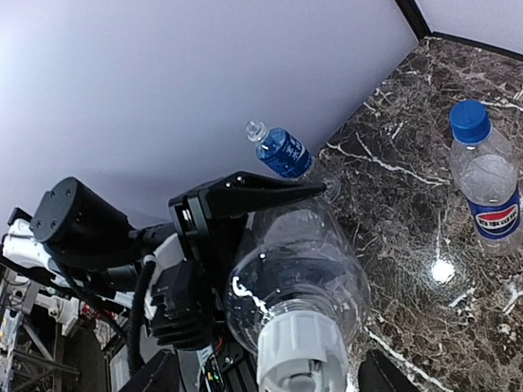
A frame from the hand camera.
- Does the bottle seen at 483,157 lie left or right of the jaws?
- Right
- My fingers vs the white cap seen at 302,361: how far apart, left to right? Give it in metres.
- 0.010 metres to the right
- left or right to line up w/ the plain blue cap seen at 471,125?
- Right
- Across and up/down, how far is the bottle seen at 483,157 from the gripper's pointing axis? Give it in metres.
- 0.162 metres to the right, 0.029 metres up
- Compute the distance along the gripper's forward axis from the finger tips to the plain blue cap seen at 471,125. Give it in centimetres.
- 13.8 centimetres
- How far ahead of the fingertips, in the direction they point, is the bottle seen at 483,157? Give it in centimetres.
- 14.2 centimetres
